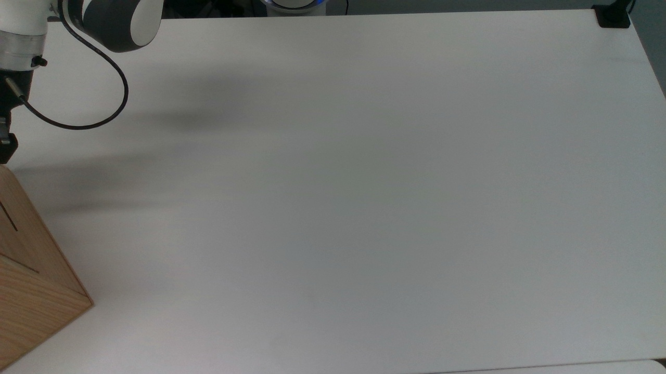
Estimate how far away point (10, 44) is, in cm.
53.7
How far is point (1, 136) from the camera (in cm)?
58.3
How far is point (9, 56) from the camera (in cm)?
54.4
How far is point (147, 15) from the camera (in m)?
0.59
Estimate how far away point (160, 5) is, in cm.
61.1
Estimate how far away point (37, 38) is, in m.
0.56
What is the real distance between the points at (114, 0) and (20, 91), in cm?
17.0
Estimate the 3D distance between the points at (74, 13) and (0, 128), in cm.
17.2
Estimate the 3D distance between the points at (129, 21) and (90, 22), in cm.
5.0
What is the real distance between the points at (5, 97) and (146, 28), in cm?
19.1
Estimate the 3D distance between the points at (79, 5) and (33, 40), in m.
0.07
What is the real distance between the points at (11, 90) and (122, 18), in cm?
16.5
